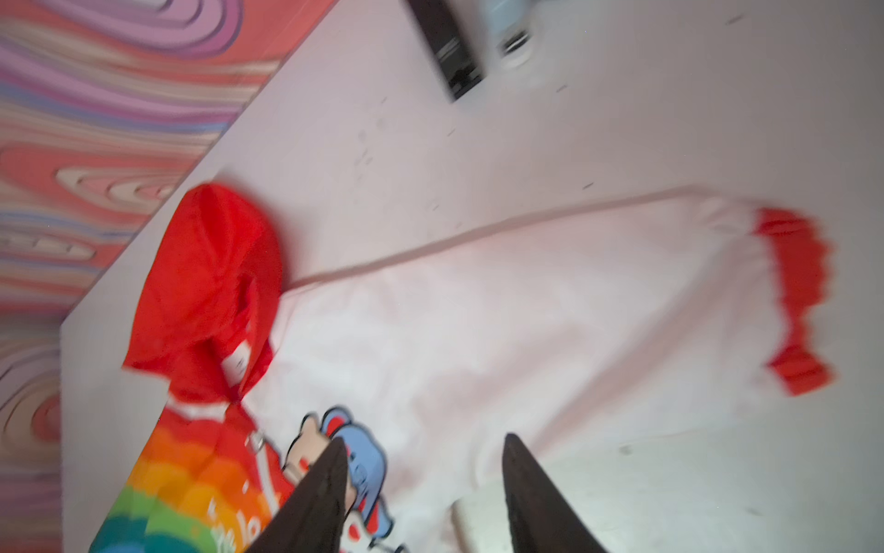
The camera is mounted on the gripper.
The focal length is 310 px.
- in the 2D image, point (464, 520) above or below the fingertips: below
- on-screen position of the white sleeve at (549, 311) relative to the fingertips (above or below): above
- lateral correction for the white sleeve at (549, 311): right
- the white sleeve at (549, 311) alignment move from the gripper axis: 78 millimetres right, then 25 millimetres down
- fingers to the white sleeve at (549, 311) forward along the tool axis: 114 millimetres
